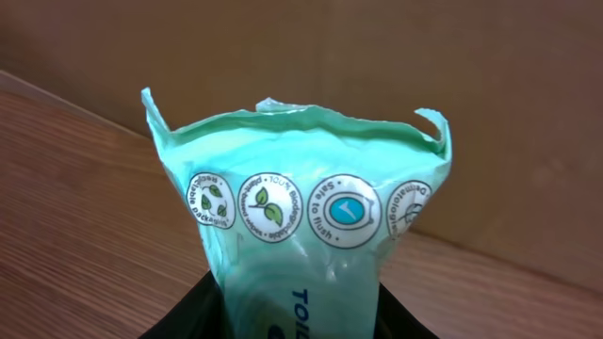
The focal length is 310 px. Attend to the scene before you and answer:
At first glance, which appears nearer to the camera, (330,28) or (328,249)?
(328,249)

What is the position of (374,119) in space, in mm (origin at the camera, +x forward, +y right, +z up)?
(207, 51, 33)

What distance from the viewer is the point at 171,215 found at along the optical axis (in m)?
0.296

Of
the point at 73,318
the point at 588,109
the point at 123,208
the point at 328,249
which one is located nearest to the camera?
the point at 328,249

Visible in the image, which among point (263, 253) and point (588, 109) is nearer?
point (263, 253)

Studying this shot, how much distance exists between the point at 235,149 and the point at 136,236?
0.260 m

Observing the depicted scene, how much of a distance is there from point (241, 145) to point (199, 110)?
23.8cm

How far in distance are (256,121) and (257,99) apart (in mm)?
175

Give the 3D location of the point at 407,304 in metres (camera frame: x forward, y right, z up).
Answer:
(0.246, 0.088, -0.110)

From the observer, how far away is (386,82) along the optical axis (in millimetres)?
182

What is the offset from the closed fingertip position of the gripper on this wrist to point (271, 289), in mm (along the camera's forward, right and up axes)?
(-26, -6, 7)

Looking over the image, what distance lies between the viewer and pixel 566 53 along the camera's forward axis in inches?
5.27

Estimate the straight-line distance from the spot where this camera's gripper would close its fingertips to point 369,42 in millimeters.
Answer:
132

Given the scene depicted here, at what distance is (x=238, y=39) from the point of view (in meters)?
0.204

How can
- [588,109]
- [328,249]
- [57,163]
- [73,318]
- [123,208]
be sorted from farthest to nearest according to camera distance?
[57,163] > [123,208] > [73,318] > [588,109] > [328,249]

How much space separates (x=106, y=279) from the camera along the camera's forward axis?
0.855 feet

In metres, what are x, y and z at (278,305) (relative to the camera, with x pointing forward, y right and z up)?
(0.069, -0.005, -0.031)

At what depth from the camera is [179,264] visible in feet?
0.878

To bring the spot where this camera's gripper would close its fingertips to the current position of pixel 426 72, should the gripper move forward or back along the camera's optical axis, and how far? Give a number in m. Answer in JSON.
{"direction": "forward", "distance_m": 0.073}

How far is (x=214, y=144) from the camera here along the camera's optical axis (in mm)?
73

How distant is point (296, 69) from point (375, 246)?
160 mm

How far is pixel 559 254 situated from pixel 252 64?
0.896ft

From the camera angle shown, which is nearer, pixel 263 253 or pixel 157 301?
pixel 263 253

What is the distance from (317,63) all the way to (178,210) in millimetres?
200

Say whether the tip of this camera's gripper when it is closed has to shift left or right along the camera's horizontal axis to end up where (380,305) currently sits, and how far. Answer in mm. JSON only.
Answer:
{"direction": "right", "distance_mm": 18}

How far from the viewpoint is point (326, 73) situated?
195mm

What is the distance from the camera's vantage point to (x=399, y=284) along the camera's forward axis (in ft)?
0.835
